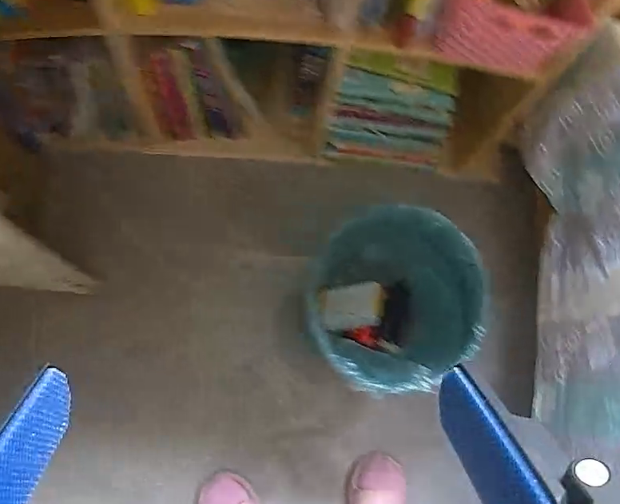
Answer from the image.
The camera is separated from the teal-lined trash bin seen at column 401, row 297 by 30.1 inches.
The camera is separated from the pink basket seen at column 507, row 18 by 18.5 inches.
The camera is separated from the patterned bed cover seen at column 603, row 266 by 23.0 inches.
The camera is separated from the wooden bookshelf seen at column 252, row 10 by 21.6 inches.
